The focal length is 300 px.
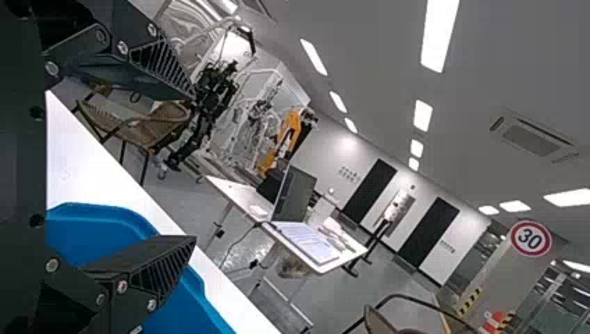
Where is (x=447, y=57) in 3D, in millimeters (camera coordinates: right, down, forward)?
(1599, -1170, 3254)

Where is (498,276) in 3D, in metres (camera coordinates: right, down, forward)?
(4.346, 2.418, 6.540)

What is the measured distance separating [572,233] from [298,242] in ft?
22.424

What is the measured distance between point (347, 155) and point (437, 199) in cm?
283.6

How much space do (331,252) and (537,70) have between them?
8.575 ft

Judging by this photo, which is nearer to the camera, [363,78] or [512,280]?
[363,78]

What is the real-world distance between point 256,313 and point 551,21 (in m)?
2.770

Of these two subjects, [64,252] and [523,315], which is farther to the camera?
[523,315]

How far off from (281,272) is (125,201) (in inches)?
42.63

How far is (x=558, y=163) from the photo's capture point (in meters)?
3.712

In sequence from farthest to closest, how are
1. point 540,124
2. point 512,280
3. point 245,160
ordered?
point 512,280 > point 245,160 > point 540,124

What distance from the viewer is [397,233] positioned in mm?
8496

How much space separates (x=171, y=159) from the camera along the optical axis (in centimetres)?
338.8

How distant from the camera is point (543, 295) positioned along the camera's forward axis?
8.092 m

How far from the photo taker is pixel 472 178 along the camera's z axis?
6.393m

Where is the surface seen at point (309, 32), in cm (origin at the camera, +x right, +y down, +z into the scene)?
(16.2, -218.3, 494.4)

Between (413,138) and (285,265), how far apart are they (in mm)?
5504

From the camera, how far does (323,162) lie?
8.727 meters

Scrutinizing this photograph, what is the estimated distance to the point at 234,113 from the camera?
18.070ft

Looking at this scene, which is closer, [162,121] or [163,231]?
[163,231]

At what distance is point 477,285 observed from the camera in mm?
6760

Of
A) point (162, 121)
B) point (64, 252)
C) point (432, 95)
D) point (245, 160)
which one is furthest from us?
point (245, 160)

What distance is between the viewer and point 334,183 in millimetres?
8665
